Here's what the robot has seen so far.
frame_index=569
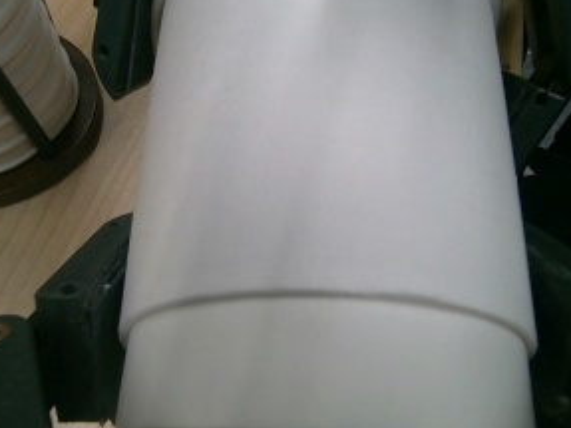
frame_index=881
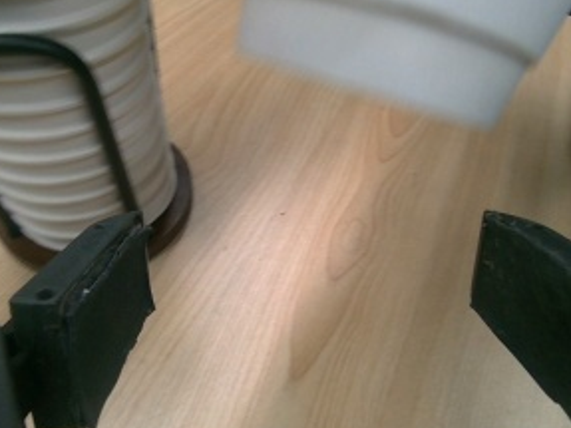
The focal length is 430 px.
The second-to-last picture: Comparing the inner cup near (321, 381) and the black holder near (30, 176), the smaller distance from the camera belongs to the inner cup.
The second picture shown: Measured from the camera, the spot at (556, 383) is 8 cm away.
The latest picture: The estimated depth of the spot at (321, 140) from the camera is 29 cm.
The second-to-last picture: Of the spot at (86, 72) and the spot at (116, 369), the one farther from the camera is the spot at (86, 72).
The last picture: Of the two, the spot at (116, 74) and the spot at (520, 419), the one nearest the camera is the spot at (116, 74).
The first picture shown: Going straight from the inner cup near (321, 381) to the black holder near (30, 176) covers 19 cm.
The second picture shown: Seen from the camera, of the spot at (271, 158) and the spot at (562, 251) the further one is the spot at (271, 158).
